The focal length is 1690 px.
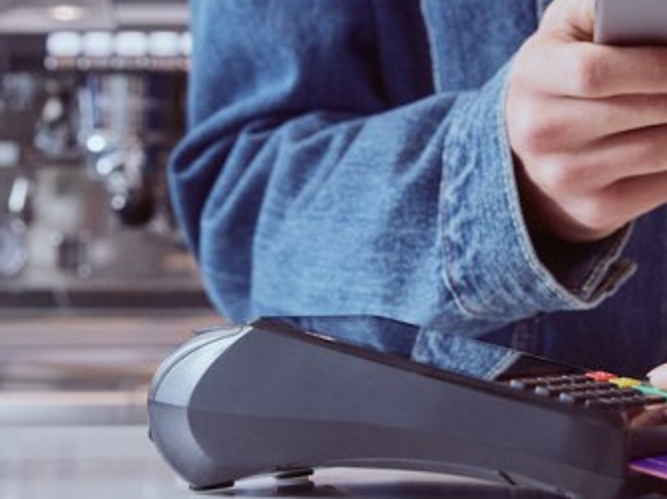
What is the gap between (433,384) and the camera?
57 centimetres

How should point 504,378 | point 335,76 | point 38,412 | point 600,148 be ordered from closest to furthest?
point 504,378 → point 600,148 → point 335,76 → point 38,412

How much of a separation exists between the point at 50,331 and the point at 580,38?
4.44 ft

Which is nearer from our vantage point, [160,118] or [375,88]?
[375,88]

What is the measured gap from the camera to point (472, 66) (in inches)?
40.1

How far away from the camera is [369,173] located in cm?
93

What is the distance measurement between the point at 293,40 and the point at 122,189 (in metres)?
1.09

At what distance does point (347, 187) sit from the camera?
94 centimetres

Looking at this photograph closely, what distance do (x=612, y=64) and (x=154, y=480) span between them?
245 millimetres

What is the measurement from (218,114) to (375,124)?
156mm

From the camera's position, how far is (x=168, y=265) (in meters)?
2.13

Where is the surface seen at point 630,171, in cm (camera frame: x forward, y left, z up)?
(75, -13, 3)

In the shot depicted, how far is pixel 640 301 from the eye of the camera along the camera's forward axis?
1.01m

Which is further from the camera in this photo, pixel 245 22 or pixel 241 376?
pixel 245 22

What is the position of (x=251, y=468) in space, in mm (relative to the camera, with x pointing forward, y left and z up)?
(608, 29, -78)

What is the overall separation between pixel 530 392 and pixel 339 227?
41 centimetres

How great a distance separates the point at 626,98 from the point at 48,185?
5.02ft

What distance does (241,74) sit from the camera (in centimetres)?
105

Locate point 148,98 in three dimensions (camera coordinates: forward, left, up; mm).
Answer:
(2126, 229, 189)

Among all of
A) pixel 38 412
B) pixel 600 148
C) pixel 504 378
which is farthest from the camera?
pixel 38 412

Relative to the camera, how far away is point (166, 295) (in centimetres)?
209

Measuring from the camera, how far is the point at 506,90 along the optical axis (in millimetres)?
776

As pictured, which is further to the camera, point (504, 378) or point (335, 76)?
point (335, 76)
